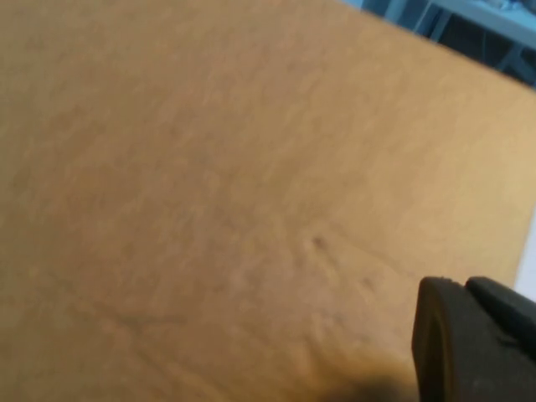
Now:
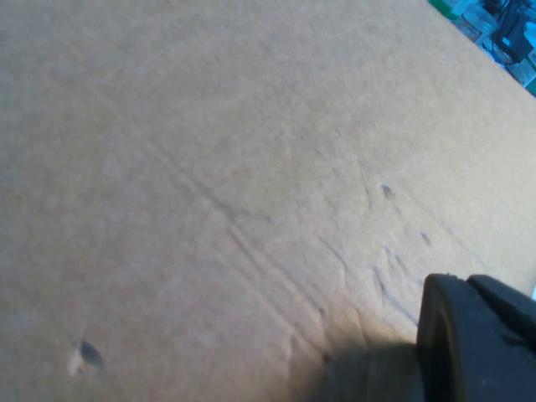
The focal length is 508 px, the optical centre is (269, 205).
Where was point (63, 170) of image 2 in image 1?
out of view
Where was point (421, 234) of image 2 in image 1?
[362, 280]
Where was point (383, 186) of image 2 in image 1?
[313, 239]
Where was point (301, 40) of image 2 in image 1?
[210, 110]
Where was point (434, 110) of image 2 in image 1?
[369, 134]
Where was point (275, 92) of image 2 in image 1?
[184, 176]
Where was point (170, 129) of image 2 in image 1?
[65, 256]
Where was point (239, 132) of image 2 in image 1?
[144, 234]
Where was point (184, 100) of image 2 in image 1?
[81, 220]
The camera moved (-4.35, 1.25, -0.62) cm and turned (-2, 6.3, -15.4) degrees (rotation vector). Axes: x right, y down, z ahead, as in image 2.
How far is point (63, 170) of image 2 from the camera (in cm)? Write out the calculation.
In image 1: out of view, so can't triangulate
Depth ≈ 11.4 cm
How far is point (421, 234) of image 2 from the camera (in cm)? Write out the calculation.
In image 1: (362, 280)
Lens distortion: small
Without the rotation = (362, 280) rotated by (2, -6.3, 15.4) degrees = (285, 276)
Parallax in x = 285 - 421 = -136 px
Pixels from centre = 285 - 269 = 16 px
Depth = (focal length * move right - pixels from centre * move ahead) / parallax = (508 * (-4.35) - 16 * (-0.62)) / (-136) = (-2209.8 - (-9.92)) / (-136) = -2199.88 / (-136) = 16.2 cm
